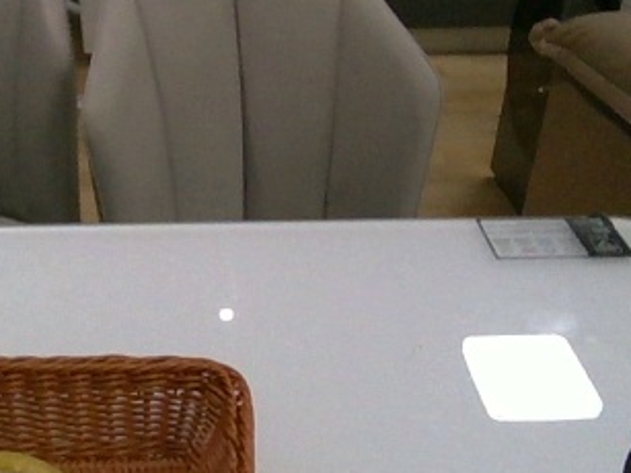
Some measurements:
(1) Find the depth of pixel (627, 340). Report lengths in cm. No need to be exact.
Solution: ~72 centimeters
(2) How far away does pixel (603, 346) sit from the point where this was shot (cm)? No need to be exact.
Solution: ~71 centimeters
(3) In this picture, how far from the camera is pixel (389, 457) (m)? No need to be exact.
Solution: ~0.56 meters
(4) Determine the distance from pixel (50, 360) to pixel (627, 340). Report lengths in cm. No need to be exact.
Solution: ~48 centimeters
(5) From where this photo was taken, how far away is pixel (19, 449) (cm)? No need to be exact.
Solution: ~51 centimeters
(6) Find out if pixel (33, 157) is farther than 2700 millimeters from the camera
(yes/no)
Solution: no
